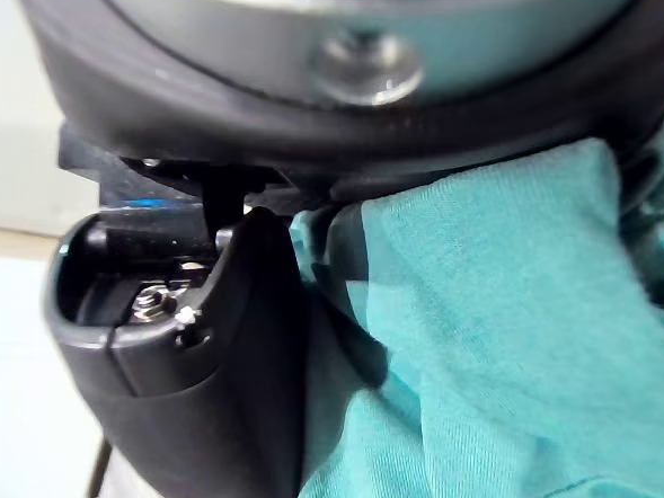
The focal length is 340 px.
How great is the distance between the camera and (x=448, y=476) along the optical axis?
2.55 inches

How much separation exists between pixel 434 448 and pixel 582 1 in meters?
0.07

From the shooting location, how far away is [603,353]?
0.05 m

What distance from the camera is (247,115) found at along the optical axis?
0.05 m

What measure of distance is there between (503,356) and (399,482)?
0.04m

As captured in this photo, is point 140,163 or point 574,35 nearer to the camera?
point 574,35

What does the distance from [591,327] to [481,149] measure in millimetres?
31

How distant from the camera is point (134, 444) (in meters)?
0.06

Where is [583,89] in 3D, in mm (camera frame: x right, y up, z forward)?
(33, 21, 45)

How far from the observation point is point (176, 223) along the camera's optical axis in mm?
62

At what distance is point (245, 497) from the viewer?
68 mm

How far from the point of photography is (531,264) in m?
0.05

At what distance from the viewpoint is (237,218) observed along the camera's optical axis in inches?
2.69

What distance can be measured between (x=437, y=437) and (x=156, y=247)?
65 mm

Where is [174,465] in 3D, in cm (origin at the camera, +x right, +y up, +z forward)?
(-2.9, -4.0, 6.2)

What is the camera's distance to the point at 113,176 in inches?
2.48

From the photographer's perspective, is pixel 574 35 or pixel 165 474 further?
pixel 165 474

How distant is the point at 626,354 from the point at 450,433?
3.3 centimetres

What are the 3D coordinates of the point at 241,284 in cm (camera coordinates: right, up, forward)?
(-1.6, -0.6, 6.1)

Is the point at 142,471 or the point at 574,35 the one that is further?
the point at 142,471

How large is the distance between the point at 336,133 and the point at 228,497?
73 mm
